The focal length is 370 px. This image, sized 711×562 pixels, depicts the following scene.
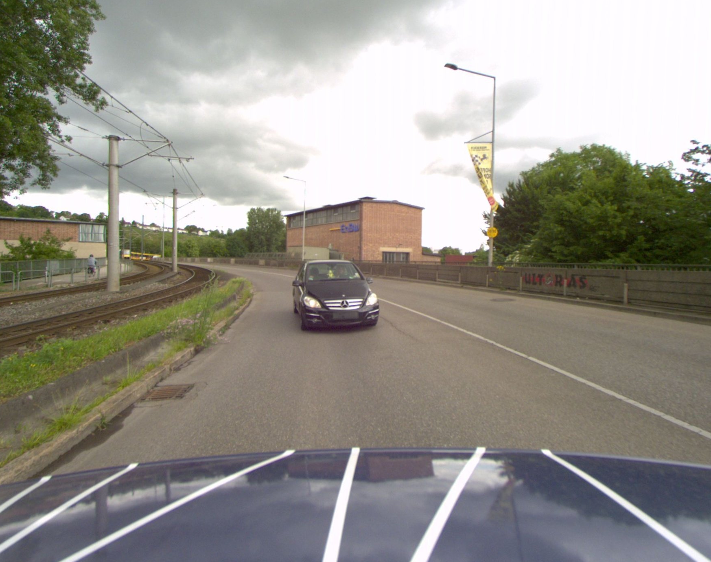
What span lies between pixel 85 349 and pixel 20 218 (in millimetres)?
50863

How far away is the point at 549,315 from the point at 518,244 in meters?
17.8

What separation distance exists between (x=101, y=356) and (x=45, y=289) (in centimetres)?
1768

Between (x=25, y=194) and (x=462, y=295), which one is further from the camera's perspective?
(x=25, y=194)

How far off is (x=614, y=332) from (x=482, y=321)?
2.72m

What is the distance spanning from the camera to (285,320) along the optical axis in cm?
1065

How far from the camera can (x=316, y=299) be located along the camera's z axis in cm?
806

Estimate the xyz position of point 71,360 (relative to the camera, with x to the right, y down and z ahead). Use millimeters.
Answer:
(-4000, 1108, 5306)

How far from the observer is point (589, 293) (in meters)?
11.0

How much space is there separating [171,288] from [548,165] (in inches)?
1205

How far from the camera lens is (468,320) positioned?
962 centimetres

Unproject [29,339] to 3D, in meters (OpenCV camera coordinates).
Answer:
(-7.14, 1.25, 8.24)

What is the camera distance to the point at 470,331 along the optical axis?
828 cm

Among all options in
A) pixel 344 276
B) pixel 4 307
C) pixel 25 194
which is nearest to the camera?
pixel 344 276

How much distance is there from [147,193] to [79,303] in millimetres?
19657

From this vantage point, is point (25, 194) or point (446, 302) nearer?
point (446, 302)

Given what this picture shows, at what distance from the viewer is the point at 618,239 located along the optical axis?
16.6 m

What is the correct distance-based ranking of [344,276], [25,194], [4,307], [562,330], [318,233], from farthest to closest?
[318,233], [25,194], [4,307], [344,276], [562,330]

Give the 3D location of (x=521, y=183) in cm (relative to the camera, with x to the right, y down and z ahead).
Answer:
(1273, -747, 2784)

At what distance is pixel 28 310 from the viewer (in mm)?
11515

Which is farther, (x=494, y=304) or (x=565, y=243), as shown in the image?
(x=565, y=243)

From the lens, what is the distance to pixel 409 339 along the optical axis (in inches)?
306

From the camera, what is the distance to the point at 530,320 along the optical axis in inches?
369
